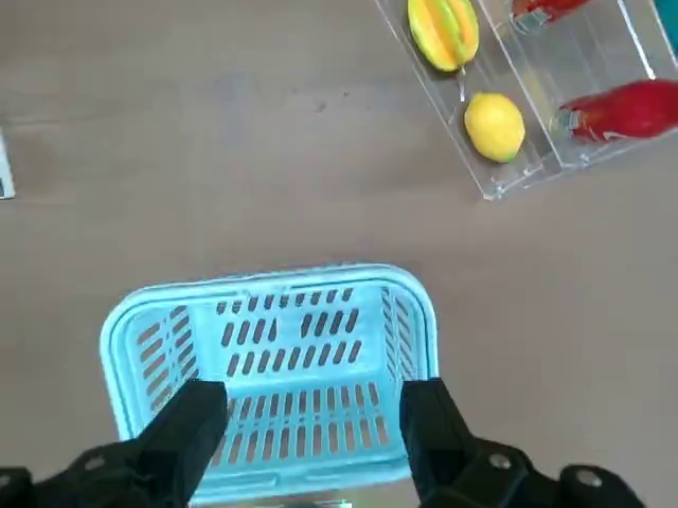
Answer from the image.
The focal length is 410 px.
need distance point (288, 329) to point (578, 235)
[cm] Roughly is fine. 43 cm
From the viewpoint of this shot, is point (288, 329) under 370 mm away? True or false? False
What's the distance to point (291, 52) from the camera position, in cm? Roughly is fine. 51 cm
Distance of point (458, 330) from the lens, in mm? 591 mm
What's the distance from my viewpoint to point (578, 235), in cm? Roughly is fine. 57 cm
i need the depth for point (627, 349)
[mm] 610 mm
